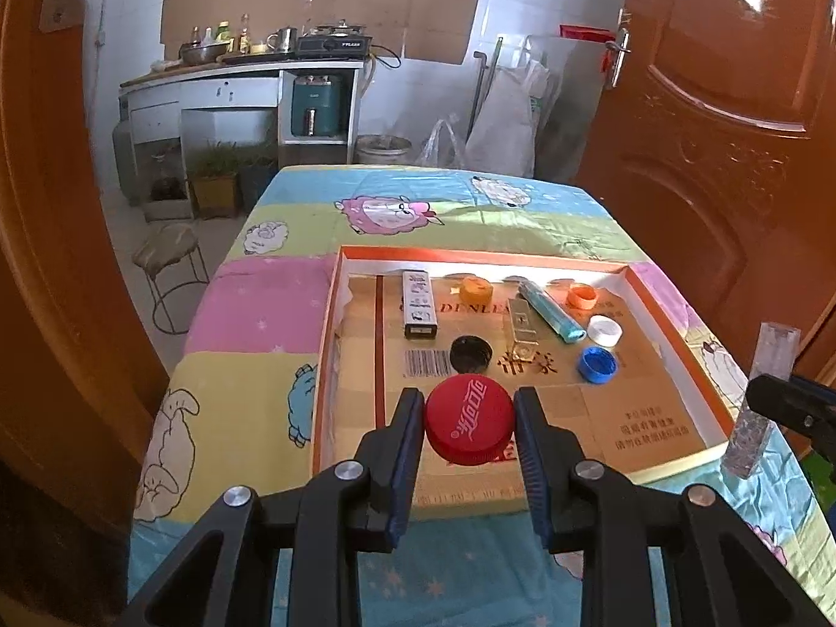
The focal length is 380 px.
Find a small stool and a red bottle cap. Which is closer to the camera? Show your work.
Small stool: at (166, 249), depth ≈ 86.7 cm
Red bottle cap: at (470, 425), depth ≈ 11.1 cm
Depths: 11.1 < 86.7
Closer: red bottle cap
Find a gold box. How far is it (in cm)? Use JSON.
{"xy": [521, 330], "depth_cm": 31.2}
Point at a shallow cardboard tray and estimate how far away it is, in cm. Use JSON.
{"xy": [676, 412], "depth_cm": 27.4}
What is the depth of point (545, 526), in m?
0.068
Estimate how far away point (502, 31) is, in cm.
165.4
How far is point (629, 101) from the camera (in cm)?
82.2
